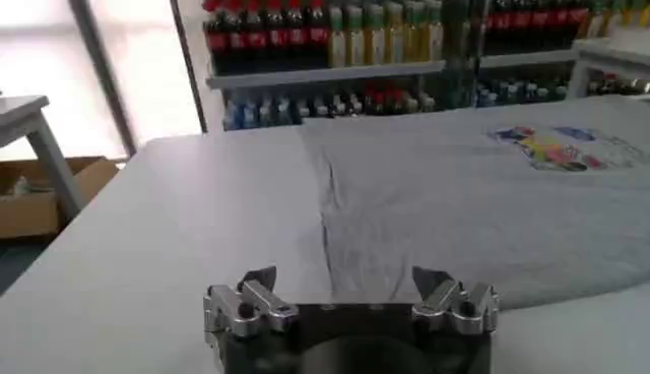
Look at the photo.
(1) In this image, which is closer: pixel (250,220) or pixel (94,79)? Tell me briefly.
Solution: Pretty sure it's pixel (250,220).
(2) Find the distance between the shirt at (467,204) and the camera. Tell me briefly.
Solution: 13 inches or so.
(3) Please tell me the depth of pixel (125,222) as seen from the camera. Tell me briefly.
Solution: 13 inches.
